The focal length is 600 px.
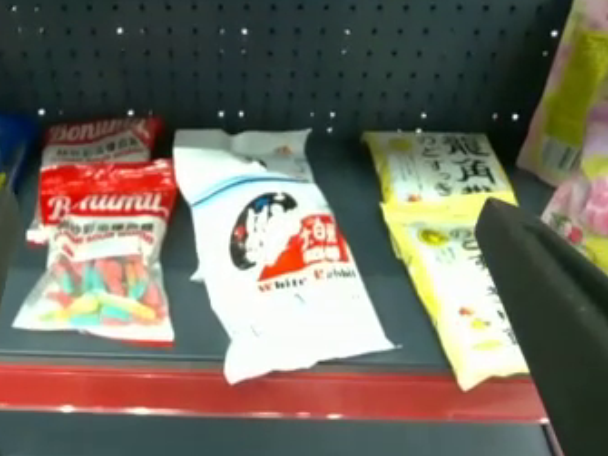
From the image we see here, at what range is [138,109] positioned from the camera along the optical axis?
575 mm

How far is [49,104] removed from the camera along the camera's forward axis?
1.834 ft

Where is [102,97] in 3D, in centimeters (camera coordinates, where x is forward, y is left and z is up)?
(56.2, 19.7, 12.8)

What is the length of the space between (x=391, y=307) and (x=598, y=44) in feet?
0.931

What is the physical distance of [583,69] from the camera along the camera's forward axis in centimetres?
54.7

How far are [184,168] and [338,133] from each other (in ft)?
0.674

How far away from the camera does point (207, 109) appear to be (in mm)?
585

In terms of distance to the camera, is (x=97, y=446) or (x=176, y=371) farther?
(x=97, y=446)

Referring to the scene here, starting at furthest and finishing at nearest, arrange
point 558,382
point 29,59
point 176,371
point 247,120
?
point 247,120 > point 29,59 > point 176,371 > point 558,382

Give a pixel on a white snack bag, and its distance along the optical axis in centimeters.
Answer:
(282, 257), 45.3 centimeters

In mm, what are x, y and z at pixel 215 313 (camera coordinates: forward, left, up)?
(454, 69, -66)

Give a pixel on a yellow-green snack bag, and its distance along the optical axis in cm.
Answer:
(454, 249), 50.6 cm

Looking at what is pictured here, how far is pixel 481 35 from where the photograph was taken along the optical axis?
1.847 ft

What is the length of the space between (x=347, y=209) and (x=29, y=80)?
325mm

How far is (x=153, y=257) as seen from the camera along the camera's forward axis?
46.8cm

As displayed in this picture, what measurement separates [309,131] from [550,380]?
0.515 m

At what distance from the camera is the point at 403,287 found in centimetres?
49.8

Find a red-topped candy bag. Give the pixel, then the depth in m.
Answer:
(100, 240), 0.454 m

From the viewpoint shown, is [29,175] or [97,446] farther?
[97,446]

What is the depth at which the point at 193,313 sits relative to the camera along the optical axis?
45.2cm
